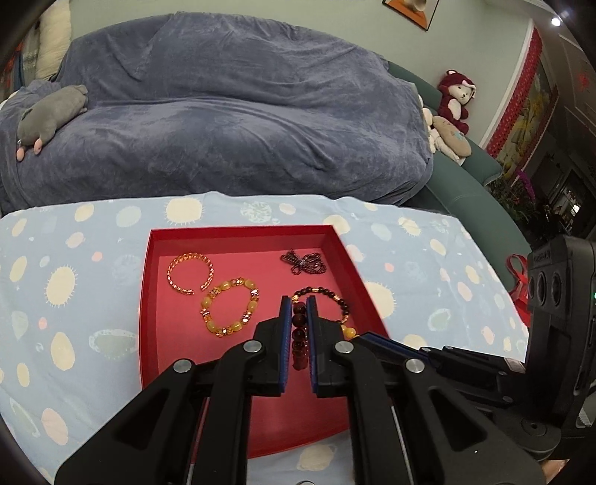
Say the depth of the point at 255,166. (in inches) 30 inches
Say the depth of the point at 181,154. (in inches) 25 inches
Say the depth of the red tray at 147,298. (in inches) 7 inches
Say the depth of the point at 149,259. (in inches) 8 inches
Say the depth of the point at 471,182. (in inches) 43 inches
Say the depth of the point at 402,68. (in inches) 48 inches
